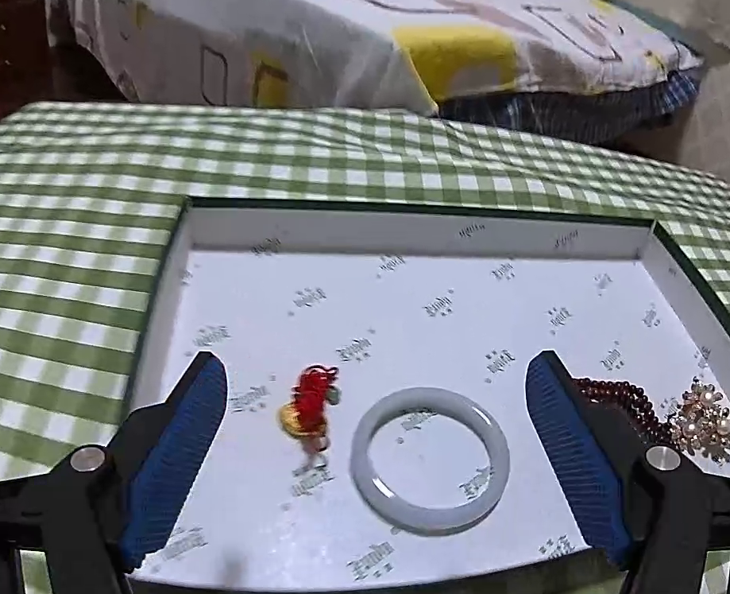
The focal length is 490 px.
The camera sees the spot at pixel (721,452) at a depth of 0.21 m.
The camera sees the spot at pixel (504,537) at a depth of 0.18 m.
The camera sees the spot at pixel (420,77) at a depth of 0.50 m.
